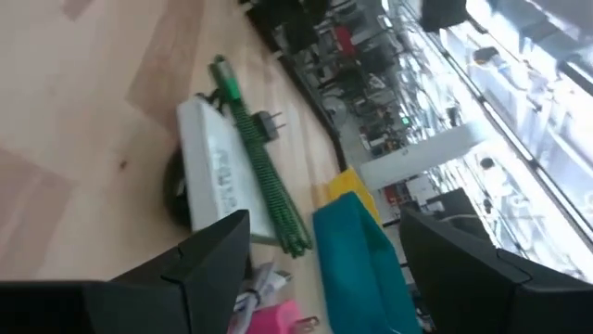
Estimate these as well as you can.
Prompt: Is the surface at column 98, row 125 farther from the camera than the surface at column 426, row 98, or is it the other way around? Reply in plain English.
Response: Between the surface at column 98, row 125 and the surface at column 426, row 98, the one lying at greater depth is the surface at column 426, row 98.

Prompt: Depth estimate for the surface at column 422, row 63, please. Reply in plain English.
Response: The surface at column 422, row 63 appears at a camera distance of 435.9 cm.

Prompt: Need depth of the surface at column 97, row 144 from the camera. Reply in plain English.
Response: From where the picture was taken, the surface at column 97, row 144 is about 16.5 cm away.

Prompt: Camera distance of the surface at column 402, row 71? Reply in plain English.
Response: The camera sees the surface at column 402, row 71 at a depth of 445.5 cm.

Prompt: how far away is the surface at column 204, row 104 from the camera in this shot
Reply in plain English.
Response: The surface at column 204, row 104 has a depth from the camera of 18.8 cm.

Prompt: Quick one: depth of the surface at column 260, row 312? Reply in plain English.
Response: The distance between the camera and the surface at column 260, row 312 comes out to 20.1 cm.

